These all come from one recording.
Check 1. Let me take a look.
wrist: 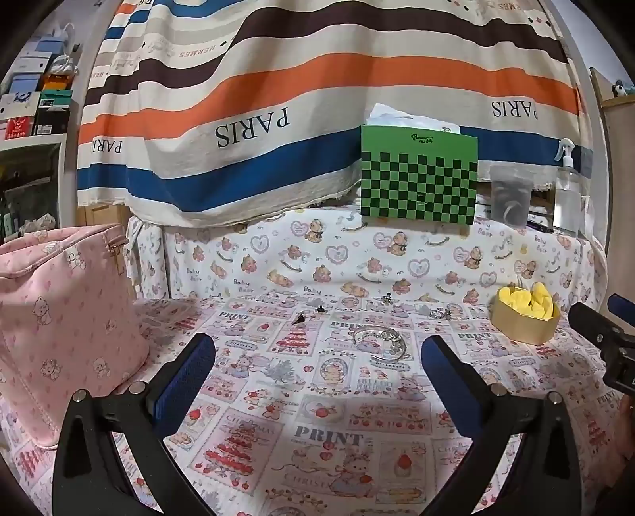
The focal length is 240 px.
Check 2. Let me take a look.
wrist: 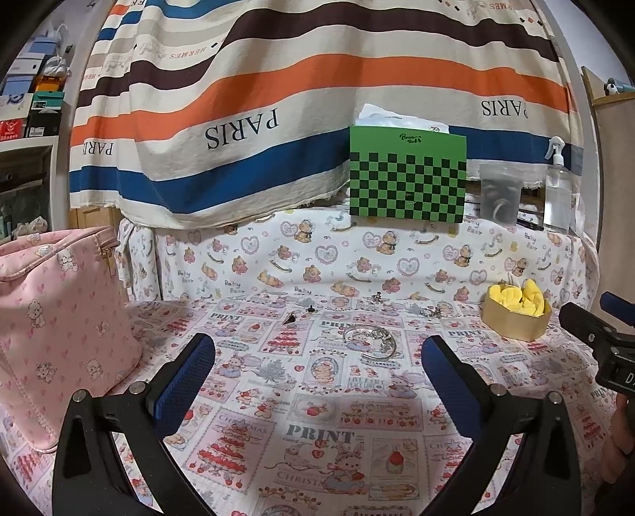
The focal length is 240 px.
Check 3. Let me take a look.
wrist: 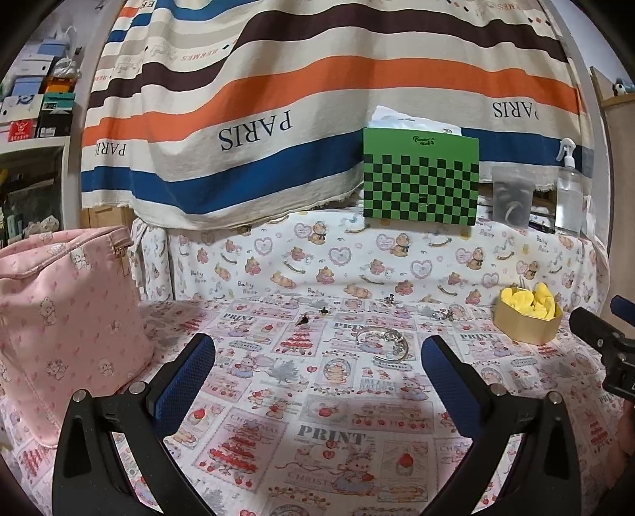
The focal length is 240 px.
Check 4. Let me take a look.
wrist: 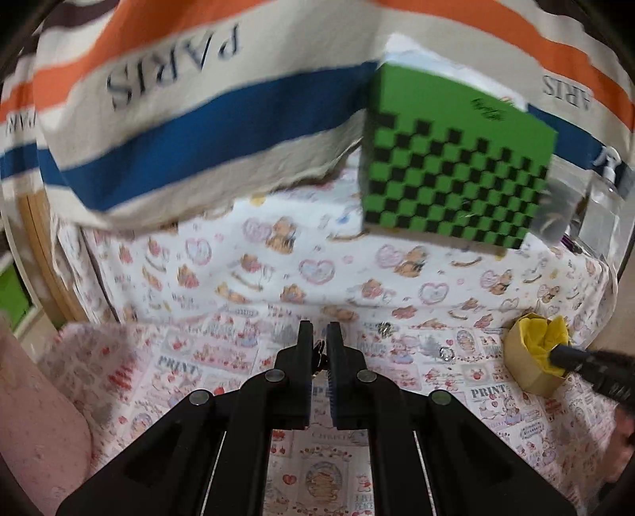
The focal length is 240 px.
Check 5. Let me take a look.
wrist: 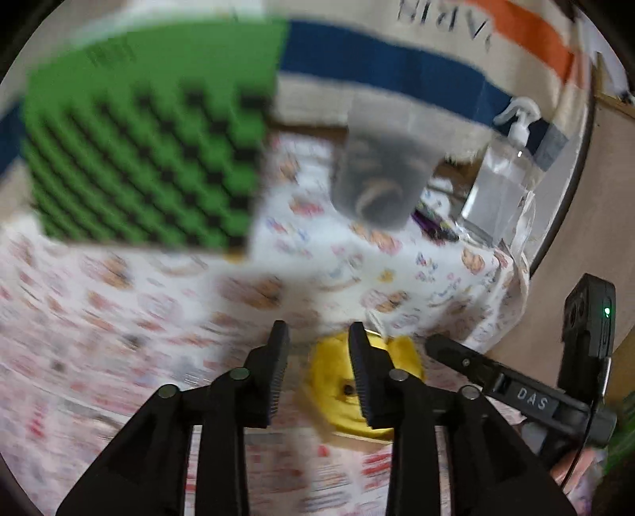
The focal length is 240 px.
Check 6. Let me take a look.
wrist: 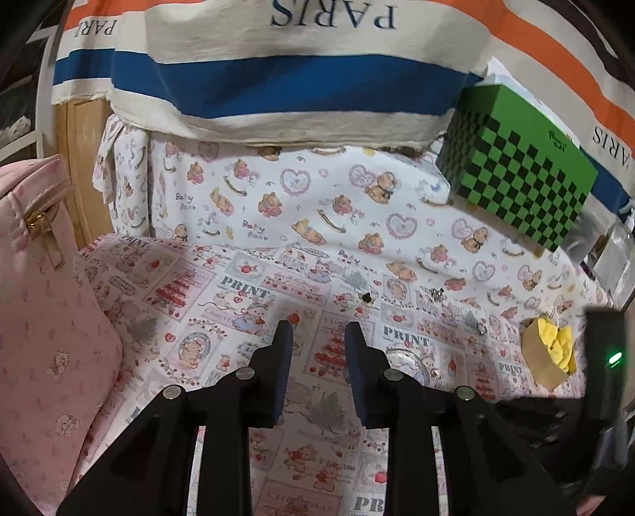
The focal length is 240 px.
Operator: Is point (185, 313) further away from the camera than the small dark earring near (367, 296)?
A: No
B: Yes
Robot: A: No
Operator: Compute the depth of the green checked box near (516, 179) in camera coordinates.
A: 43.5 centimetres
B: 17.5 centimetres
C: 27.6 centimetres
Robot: B: 17.5 centimetres
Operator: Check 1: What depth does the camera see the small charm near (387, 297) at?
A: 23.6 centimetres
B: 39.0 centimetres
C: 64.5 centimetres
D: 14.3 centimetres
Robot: B: 39.0 centimetres
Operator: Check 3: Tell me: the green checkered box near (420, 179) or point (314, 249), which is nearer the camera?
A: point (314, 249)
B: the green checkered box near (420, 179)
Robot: B: the green checkered box near (420, 179)
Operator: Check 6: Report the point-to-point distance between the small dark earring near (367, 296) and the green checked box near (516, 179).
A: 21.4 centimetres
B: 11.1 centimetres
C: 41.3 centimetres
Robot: A: 21.4 centimetres
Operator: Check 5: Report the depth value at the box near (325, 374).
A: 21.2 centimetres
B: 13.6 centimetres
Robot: A: 21.2 centimetres
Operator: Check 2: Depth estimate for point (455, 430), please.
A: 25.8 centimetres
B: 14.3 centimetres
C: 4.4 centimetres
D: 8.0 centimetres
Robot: B: 14.3 centimetres
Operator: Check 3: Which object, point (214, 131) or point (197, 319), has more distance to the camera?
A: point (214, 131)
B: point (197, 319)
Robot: B: point (197, 319)
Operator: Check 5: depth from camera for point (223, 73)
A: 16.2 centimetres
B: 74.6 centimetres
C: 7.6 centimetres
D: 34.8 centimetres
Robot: C: 7.6 centimetres
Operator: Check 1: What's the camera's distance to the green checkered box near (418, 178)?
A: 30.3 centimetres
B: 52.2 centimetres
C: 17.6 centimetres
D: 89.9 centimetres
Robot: A: 30.3 centimetres
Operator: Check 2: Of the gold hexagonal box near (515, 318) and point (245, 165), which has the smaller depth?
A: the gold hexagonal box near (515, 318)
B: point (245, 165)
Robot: A: the gold hexagonal box near (515, 318)
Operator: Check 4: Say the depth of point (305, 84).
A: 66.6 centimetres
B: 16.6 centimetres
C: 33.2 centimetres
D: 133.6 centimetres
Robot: B: 16.6 centimetres
